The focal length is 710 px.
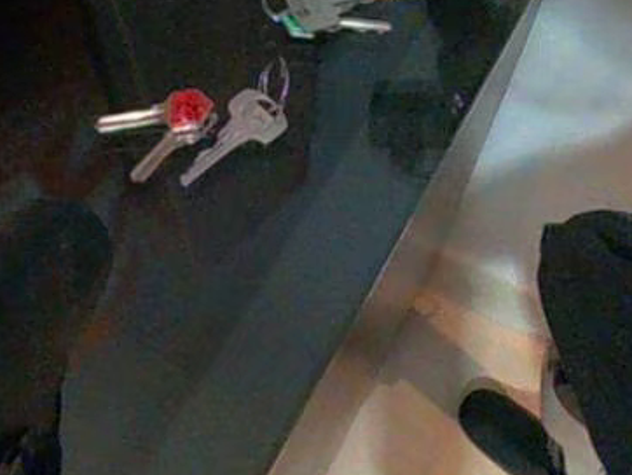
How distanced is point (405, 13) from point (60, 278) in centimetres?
28.3

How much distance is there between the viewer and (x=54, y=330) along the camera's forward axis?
3.26 inches

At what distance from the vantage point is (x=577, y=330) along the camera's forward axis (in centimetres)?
9.7

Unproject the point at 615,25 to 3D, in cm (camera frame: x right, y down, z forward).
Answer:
(19.8, -14.2, 47.8)

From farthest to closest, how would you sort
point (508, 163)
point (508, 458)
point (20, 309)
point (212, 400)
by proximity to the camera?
point (508, 458) → point (508, 163) → point (212, 400) → point (20, 309)

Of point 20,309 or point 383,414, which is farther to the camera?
point 383,414

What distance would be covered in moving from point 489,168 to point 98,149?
47.3 cm

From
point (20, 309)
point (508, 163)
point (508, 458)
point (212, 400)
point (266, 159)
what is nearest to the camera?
point (20, 309)

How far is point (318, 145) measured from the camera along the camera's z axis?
0.297m

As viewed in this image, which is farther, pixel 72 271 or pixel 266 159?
pixel 266 159

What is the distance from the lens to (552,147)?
0.608 metres

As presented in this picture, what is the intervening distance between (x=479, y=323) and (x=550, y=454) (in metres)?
0.150

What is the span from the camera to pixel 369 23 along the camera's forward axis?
0.324 metres

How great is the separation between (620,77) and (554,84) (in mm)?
48

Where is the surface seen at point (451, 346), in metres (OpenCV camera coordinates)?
(0.148, 0.120, 0.814)

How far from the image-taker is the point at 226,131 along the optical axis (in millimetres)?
295

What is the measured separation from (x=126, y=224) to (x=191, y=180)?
32mm

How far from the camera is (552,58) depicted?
525 mm

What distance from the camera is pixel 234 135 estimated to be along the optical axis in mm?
294

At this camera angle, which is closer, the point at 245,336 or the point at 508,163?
the point at 245,336

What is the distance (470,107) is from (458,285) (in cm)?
54.2

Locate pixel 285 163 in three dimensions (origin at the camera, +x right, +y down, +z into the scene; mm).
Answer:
(-13, -31, 293)

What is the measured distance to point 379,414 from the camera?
0.781m
